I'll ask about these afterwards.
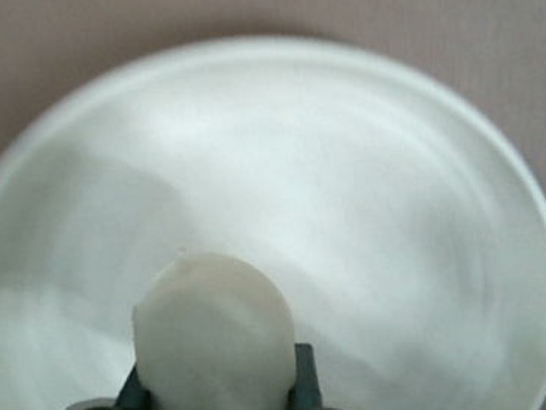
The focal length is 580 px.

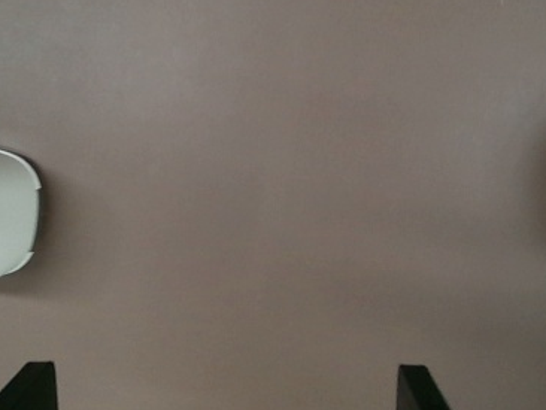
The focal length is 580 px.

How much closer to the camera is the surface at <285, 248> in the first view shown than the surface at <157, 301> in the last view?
18.9 inches
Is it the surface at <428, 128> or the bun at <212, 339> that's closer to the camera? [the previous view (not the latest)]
the bun at <212, 339>
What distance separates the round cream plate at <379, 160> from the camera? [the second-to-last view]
6.1 inches
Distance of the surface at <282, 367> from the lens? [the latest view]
25.6 inches
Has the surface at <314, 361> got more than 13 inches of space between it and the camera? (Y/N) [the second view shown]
Y
